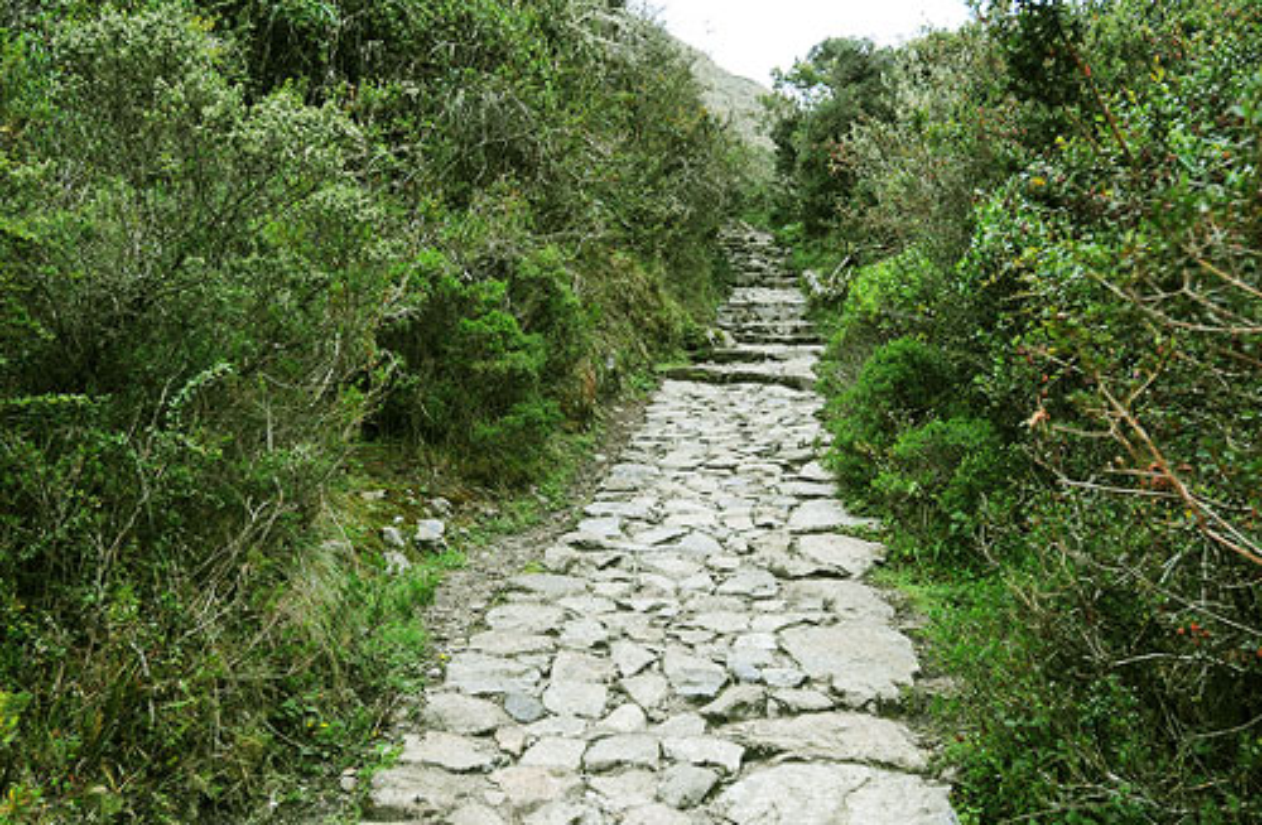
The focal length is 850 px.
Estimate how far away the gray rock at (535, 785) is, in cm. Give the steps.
Edges: (491, 778), (580, 785)
Physical size ≈ 33.6 cm
Size in the image = √((580 - 491)² + (785 - 778)²) = 89 px
Distance = focal length · physical size / size in the image = 850 · 33.6 / 89 = 320.9 cm
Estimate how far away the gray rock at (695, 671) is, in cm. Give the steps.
Edges: (661, 660), (727, 681)
Physical size ≈ 33.4 cm
Size in the image = √((727 - 661)² + (681 - 660)²) = 69 px
Distance = focal length · physical size / size in the image = 850 · 33.4 / 69 = 411.4 cm
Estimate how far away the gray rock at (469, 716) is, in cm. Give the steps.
Edges: (423, 704), (507, 721)
Physical size ≈ 37.3 cm
Size in the image = √((507 - 423)² + (721 - 704)²) = 86 px
Distance = focal length · physical size / size in the image = 850 · 37.3 / 86 = 368.7 cm
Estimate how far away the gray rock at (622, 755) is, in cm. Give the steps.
Edges: (584, 755), (660, 750)
Physical size ≈ 31.0 cm
Size in the image = √((660 - 584)² + (755 - 750)²) = 76 px
Distance = focal length · physical size / size in the image = 850 · 31.0 / 76 = 346.7 cm
